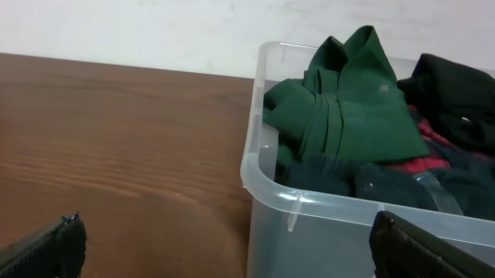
the green garment at (335,112) side relative to gripper (left/right): right
fingertips to the container at (310,226): 0.101 m
the black garment at (464,100) lateral side vs the fingertips: right
end effector approach distance the black garment at (464,100): 0.191 m
fingertips to the green garment at (335,112) along approach axis: 0.165 m
